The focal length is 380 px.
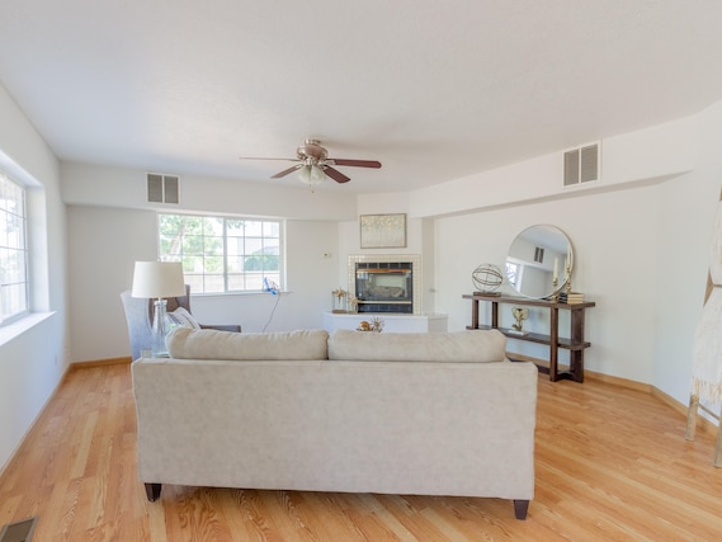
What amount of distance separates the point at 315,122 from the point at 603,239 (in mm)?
2958

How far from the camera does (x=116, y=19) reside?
5.76 feet

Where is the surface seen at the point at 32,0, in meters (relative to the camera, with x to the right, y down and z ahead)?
(-1.36, -1.12, 1.64)

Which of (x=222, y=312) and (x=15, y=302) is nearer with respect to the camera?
(x=15, y=302)

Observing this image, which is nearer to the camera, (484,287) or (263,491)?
(263,491)

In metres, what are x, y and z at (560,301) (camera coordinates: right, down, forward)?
(1.99, 0.30, 3.68)

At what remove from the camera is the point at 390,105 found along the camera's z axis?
264cm

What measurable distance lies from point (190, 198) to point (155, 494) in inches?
146

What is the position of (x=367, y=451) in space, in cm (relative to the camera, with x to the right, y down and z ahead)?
(3, 85, 179)

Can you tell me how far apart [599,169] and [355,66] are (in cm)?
244

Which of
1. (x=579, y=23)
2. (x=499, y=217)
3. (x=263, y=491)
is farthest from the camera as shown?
(x=499, y=217)

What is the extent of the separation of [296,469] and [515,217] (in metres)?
3.73

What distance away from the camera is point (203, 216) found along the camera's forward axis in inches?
208

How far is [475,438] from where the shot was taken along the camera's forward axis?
1.71 m

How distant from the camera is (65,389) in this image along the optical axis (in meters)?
3.78

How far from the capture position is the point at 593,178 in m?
3.32

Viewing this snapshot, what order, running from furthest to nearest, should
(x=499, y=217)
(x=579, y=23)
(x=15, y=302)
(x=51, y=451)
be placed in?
1. (x=499, y=217)
2. (x=15, y=302)
3. (x=51, y=451)
4. (x=579, y=23)

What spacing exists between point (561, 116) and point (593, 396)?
2.39 m

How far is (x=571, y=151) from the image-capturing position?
3.46 metres

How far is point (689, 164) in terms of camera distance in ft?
9.08

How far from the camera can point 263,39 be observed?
189 centimetres

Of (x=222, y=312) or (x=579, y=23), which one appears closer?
(x=579, y=23)

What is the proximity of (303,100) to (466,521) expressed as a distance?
103 inches
